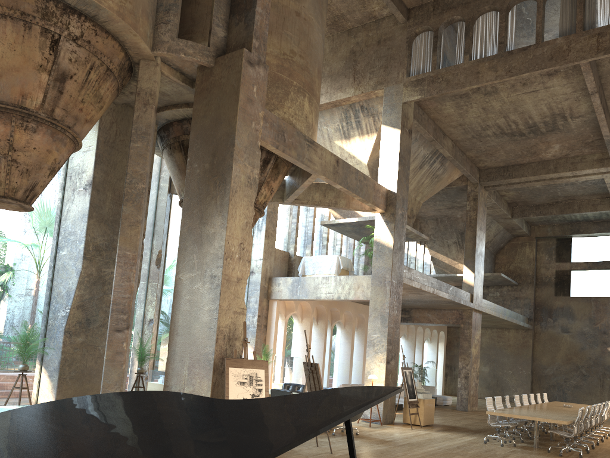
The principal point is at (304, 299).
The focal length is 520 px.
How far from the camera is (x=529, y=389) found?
26950 mm

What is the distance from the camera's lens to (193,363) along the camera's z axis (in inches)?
321

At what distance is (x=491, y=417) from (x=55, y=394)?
922 cm

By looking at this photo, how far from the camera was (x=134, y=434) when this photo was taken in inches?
55.1

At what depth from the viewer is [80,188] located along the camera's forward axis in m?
10.3

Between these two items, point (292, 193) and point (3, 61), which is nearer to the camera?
point (3, 61)

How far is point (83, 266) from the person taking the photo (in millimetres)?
9952

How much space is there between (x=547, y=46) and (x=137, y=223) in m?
10.4

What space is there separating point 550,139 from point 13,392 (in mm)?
35763

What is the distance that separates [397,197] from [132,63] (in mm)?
7760

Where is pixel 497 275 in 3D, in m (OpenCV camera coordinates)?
(9.32, -1.19, 25.40)

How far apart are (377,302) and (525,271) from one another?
16864mm

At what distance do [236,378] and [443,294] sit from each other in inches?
431

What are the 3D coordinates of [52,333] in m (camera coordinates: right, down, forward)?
(-4.95, 0.66, 10.25)

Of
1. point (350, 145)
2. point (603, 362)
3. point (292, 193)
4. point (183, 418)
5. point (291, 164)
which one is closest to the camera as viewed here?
point (183, 418)

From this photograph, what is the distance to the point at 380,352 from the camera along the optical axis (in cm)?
1390

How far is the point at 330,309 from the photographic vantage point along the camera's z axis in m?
19.4

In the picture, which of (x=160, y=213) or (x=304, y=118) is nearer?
(x=304, y=118)

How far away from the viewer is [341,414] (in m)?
1.41

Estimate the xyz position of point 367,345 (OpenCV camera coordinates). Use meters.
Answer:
(1.70, 1.23, 14.16)

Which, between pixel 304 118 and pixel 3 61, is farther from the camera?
pixel 304 118

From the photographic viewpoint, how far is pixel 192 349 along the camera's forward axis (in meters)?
8.21

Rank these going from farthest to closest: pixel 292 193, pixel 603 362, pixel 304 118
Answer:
pixel 603 362, pixel 292 193, pixel 304 118
